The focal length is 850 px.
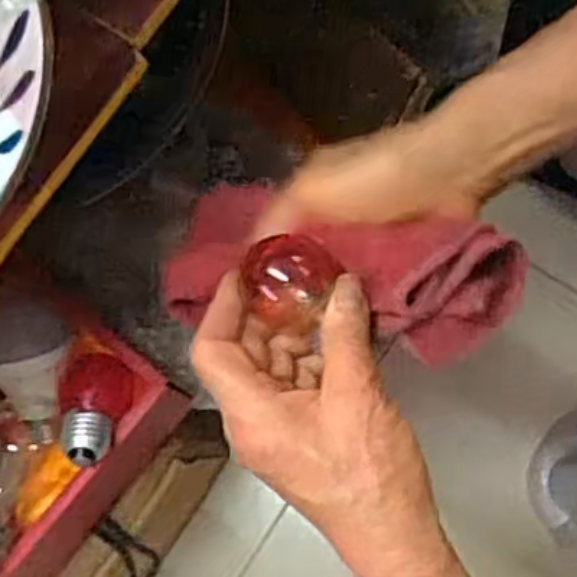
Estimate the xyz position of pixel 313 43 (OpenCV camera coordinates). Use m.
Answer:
(0.024, -0.227, 0.780)

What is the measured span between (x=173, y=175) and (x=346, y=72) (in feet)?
0.636

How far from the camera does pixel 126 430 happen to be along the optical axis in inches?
19.56

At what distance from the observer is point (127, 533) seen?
0.586 m

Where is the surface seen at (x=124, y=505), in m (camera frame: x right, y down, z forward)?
(-0.108, 0.144, 0.576)

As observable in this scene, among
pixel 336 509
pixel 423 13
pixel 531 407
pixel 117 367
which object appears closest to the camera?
pixel 336 509

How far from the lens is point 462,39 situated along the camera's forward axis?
798 millimetres

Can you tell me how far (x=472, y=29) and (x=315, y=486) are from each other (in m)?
0.585

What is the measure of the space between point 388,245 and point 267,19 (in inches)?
17.62

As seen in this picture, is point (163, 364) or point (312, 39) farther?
point (312, 39)

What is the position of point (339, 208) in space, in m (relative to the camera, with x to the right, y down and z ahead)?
(0.023, -0.036, 0.379)

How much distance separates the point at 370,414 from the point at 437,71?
561 millimetres

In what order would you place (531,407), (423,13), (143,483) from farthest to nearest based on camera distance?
(531,407), (423,13), (143,483)

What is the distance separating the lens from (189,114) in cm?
79.7

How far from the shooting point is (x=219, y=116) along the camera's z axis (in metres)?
0.805

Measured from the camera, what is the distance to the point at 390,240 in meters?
0.370

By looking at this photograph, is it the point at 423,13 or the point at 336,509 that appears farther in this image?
the point at 423,13

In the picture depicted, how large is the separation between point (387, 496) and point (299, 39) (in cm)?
54.1

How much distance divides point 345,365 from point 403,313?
0.033 meters

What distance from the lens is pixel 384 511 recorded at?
1.078 feet

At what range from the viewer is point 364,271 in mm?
366

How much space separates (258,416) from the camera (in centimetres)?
34.1

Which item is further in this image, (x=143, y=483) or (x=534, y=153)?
(x=143, y=483)
